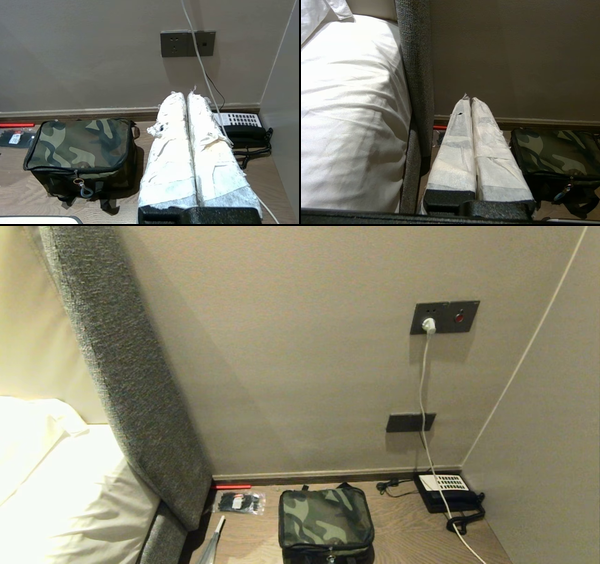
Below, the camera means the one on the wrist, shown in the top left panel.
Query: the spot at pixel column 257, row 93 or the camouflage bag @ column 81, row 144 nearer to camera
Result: The camouflage bag @ column 81, row 144 is the nearer one.
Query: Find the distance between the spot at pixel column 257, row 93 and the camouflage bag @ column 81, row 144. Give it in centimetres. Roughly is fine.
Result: 69 cm or so.
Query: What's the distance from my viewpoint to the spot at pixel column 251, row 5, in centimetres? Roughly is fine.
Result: That's 64 cm.
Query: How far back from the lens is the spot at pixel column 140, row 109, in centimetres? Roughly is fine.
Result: 97 cm, roughly.
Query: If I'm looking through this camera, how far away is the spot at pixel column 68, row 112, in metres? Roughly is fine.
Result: Estimated at 1.00 m.
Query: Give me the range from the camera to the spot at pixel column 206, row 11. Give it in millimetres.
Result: Approximately 662 mm.
